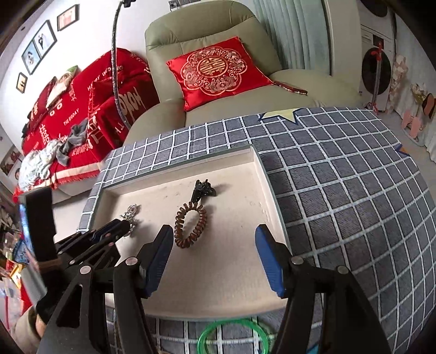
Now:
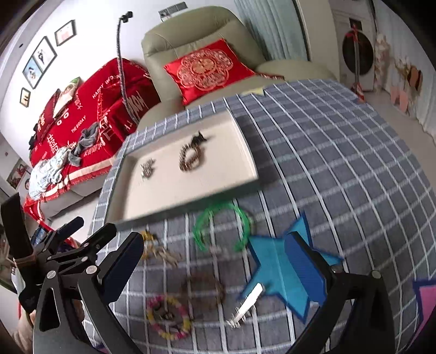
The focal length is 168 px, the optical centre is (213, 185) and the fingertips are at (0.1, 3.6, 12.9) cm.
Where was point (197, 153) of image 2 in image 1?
[202, 222]
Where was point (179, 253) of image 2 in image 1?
out of view
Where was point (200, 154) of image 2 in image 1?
[207, 221]
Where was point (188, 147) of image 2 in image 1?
[189, 208]
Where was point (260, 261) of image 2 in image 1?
out of view
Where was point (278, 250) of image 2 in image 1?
out of view
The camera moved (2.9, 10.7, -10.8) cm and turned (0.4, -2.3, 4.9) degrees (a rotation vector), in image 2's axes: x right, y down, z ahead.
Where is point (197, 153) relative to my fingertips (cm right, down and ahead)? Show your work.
Same point in image 1: (202, 222)
Lens distortion: small
With the camera's turn undone = (202, 222) rotated by (-0.4, 2.3, -4.9) degrees = (212, 224)
Parallax in y = 224 - 153 = 71 px
Pixels from centre = 224 - 185 = 39 px
Depth = (focal length · move down - pixels from centre · move ahead) / parallax = (168 · 10.7 - 39 · (-10.8)) / 71 = (1797.6 - (-421.2)) / 71 = 2218.8 / 71 = 31.3 cm
Right of the camera = (x - centre x) · depth / focal length = (197 - 213) · 31.3 / 168 = -3.0 cm
Down from the camera = (y - centre y) · depth / focal length = (153 - 185) · 31.3 / 168 = -6.0 cm
Offset = (right, down, depth) - fingertips = (-3.0, -6.0, 31.3) - (0.1, 3.6, 12.9) = (-3.1, -9.6, 18.4) cm
Between the fingers? no
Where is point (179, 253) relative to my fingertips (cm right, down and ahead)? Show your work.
Same point in image 1: out of view, so can't triangulate
Estimated depth ≈ 22.3 cm
Right of the camera ≈ -4.8 cm
Down from the camera ≈ 9.7 cm
Offset = (right, down, depth) - fingertips = (-4.8, 9.7, 22.3) - (0.1, 3.6, 12.9) = (-4.9, 6.1, 9.4) cm
Between the fingers? no
